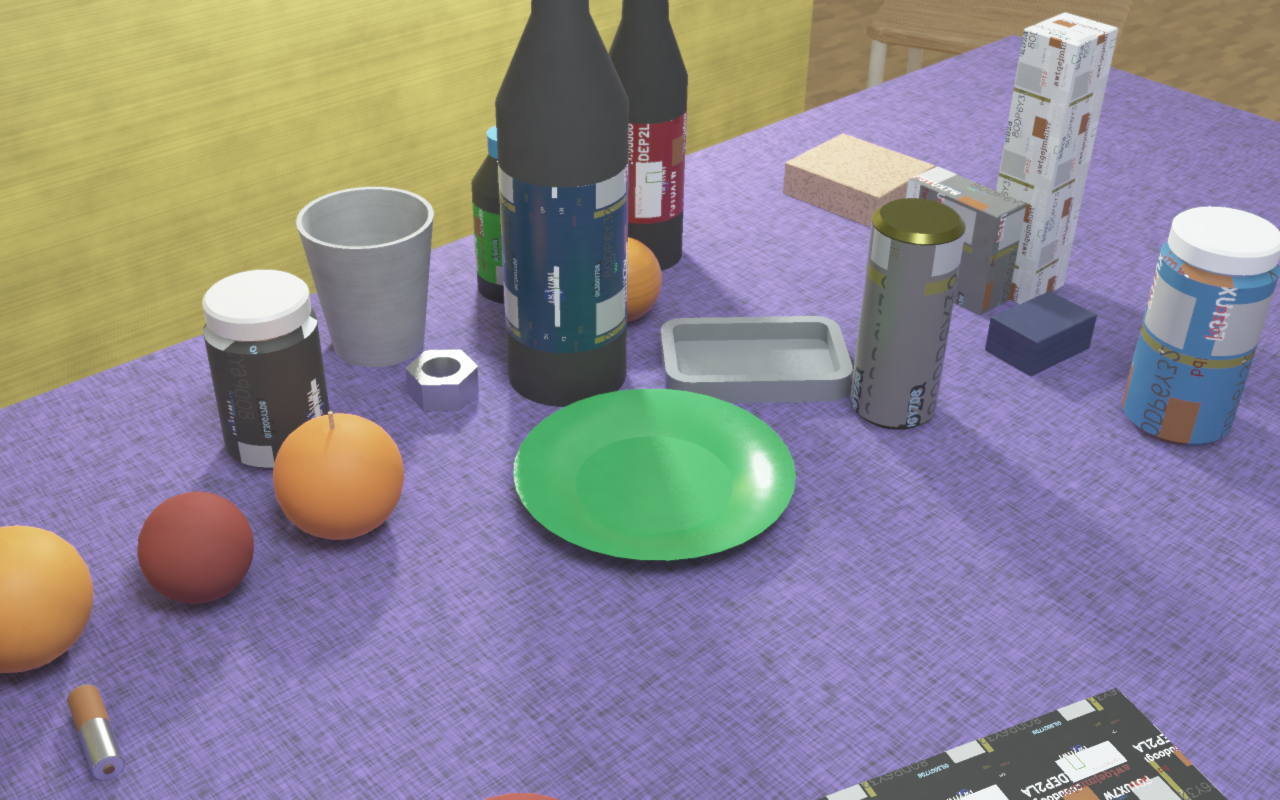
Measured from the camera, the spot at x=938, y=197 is 953 mm away.
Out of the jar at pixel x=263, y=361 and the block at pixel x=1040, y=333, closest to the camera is the jar.
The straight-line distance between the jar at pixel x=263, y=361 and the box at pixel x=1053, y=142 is 517 mm.
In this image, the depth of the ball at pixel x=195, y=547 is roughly 683 mm.
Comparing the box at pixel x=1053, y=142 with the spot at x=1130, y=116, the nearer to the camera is the box at pixel x=1053, y=142.
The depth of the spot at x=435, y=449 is 829 mm.
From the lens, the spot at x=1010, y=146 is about 932 mm away.
